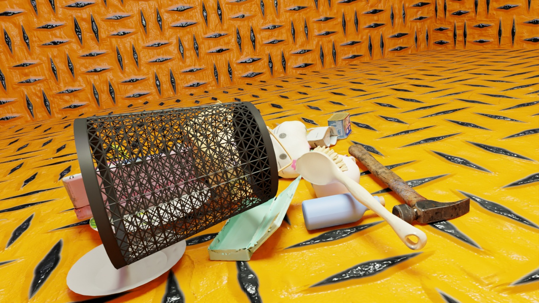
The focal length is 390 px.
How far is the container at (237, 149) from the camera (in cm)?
78.4
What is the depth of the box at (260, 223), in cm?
63.6
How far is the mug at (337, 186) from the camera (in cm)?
73.1
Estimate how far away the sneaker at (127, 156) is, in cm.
90.0
